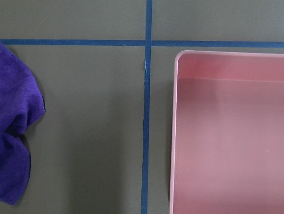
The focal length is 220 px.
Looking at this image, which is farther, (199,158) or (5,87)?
(5,87)

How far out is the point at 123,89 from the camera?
0.37m

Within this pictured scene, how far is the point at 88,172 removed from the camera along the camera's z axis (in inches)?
14.37

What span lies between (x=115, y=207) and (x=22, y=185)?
0.16 metres

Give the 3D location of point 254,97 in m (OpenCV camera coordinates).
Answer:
(0.181, -0.015, 0.354)

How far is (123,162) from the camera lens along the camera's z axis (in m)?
0.36

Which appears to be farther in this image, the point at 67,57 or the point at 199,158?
the point at 67,57

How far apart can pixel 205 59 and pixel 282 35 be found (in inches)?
7.24

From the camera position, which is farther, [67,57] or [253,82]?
[67,57]

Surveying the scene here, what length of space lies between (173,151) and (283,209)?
228 mm

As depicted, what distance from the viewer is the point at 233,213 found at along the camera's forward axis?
0.34 m

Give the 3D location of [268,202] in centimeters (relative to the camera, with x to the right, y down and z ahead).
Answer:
(20.0, 15.0, 34.2)

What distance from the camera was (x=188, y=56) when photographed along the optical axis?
27.6cm

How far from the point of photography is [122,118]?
0.37 metres

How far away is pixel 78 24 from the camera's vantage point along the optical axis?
388 millimetres

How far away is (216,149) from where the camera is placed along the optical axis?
0.35 metres

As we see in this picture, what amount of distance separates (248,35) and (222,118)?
0.484 feet
